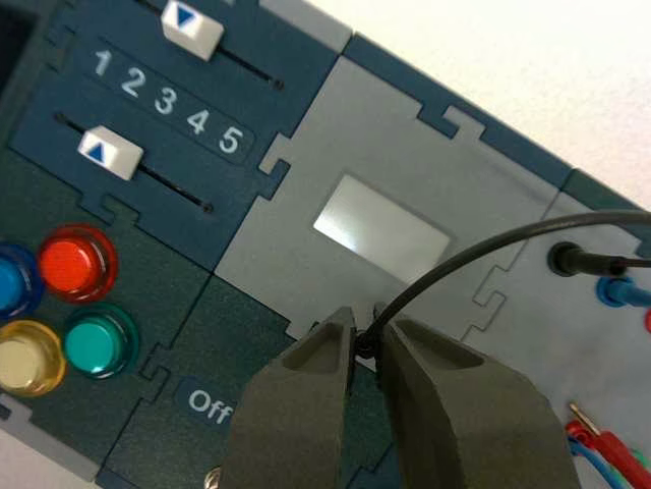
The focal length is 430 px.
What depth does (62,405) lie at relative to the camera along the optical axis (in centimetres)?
18.9

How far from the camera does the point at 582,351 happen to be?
0.553 ft

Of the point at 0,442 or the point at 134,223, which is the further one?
the point at 0,442

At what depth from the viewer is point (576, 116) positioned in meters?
0.243

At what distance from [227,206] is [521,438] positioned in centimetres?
13.5

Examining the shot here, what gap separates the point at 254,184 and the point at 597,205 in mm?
134

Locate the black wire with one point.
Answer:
[520, 232]

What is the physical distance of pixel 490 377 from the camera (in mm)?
83

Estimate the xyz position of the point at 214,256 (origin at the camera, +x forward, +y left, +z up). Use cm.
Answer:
(17.7, 4.5, -0.5)

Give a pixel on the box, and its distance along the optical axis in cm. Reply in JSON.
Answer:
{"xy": [479, 173], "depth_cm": 16.6}

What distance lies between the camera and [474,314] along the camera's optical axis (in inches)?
6.73

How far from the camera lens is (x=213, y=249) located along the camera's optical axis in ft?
0.580

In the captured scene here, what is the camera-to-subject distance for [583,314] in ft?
0.548

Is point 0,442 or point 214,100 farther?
point 0,442

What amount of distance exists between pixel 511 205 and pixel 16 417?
0.746ft

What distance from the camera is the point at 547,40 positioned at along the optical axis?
239 mm

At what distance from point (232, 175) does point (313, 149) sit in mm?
34

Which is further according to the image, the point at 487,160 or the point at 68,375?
the point at 68,375

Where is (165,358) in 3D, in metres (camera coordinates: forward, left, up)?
(0.183, 0.067, -0.047)
